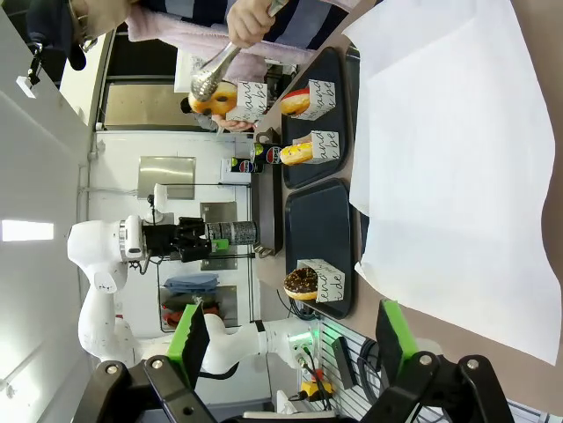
Please determine whether the white paper sheet at pixel <457, 176> is closer to the camera than the spot at <54, 290>.
yes
Compute the depth of the spot at <179, 397> in camera coordinates. A rough figure will do.
80 millimeters
Is the spot at <88, 264> more than 1000 millimeters from where the picture was taken?
no
Checking: how far is the spot at <299, 327> from my camera right now? A rough figure will do.
1047 millimeters
Give me the depth of the spot at <106, 78>. A rough figure will do.
3282 millimeters
Could you estimate how far the spot at <441, 15> is from the camera? A rough figure will do.
301 millimeters
